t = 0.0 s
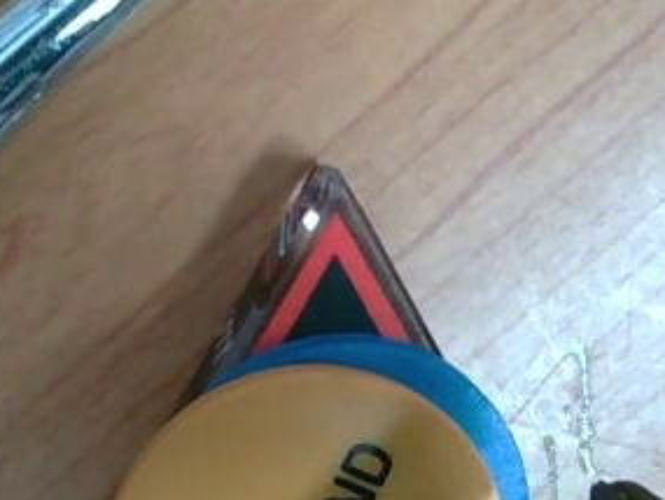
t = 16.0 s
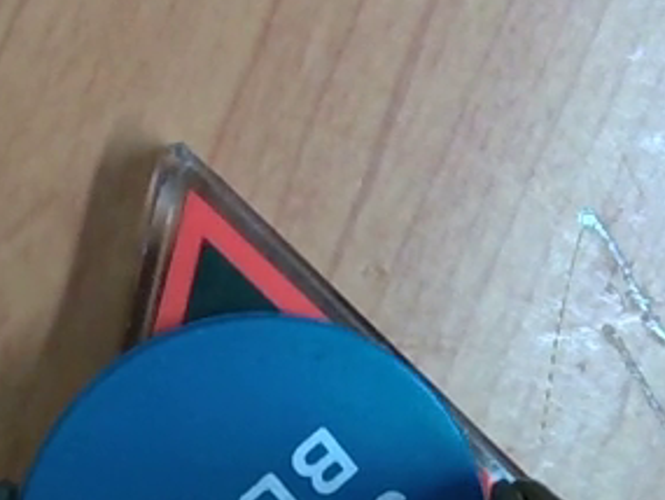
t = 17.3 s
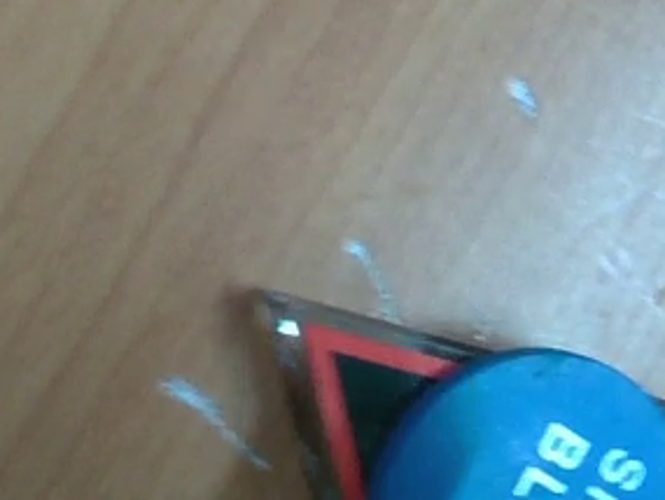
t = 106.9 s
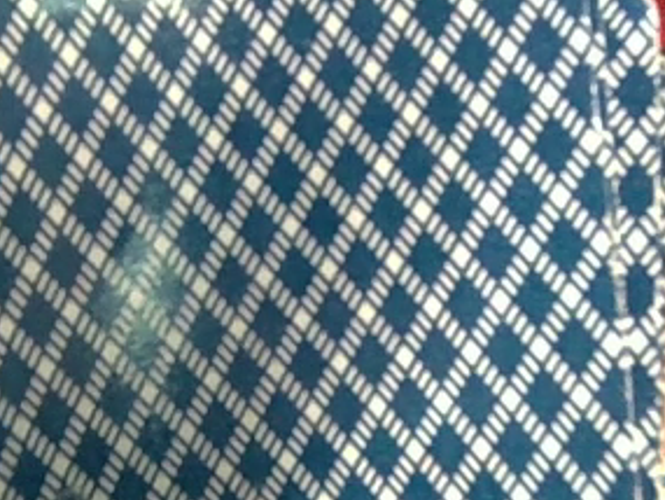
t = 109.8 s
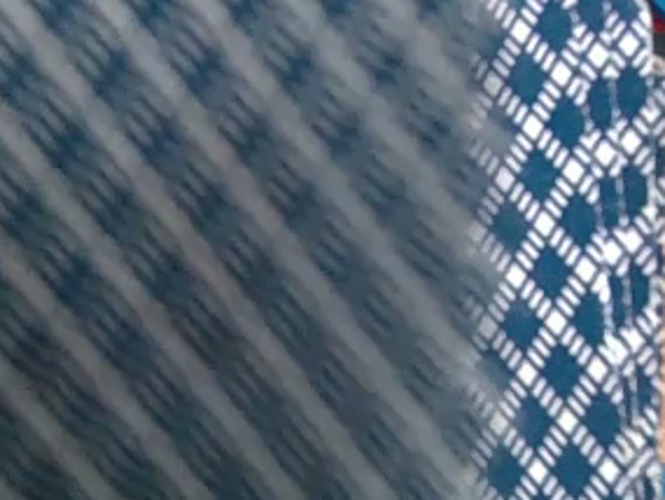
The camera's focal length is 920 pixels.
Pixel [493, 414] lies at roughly 0.06 m from the camera.
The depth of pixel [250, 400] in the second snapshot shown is 0.09 m.
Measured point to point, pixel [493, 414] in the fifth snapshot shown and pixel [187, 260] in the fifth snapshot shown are 0.02 m apart.
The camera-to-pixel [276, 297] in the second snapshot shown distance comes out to 0.10 m.
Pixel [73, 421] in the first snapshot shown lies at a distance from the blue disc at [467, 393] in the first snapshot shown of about 0.05 m.
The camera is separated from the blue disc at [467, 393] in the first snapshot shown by 0.11 m.
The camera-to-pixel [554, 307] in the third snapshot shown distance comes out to 0.14 m.
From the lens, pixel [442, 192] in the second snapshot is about 0.11 m away.
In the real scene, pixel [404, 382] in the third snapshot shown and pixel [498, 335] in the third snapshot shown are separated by 0.02 m, point to point.
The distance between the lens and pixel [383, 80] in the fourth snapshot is 0.06 m.
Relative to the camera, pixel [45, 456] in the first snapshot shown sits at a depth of 0.12 m.
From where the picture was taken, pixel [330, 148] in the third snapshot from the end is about 0.13 m away.
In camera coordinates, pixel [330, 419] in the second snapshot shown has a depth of 0.09 m.
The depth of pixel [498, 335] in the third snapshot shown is 0.14 m.
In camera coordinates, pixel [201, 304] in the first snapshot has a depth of 0.12 m.
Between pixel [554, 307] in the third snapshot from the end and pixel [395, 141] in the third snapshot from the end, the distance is 0.04 m.
